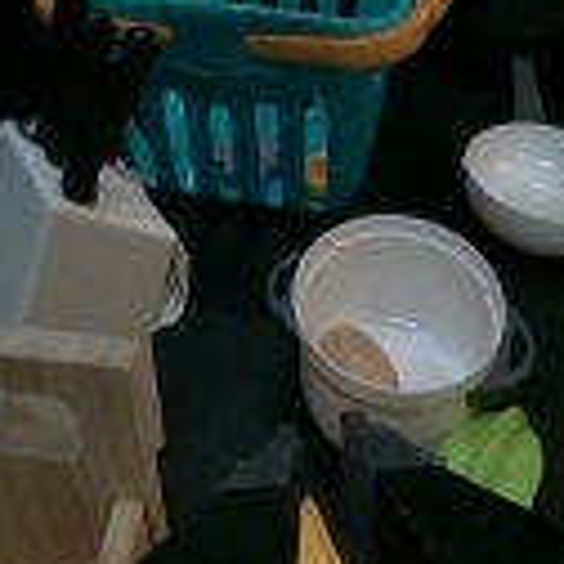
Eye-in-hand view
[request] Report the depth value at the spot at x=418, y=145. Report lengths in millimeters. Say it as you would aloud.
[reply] Five hundred eighty-one millimetres.
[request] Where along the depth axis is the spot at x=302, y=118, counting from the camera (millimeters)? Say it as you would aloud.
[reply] Four hundred sixty-four millimetres.
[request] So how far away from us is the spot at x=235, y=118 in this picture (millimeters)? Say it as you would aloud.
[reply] Four hundred seventy-one millimetres.
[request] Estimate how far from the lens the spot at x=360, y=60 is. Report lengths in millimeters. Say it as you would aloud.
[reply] Four hundred nine millimetres.
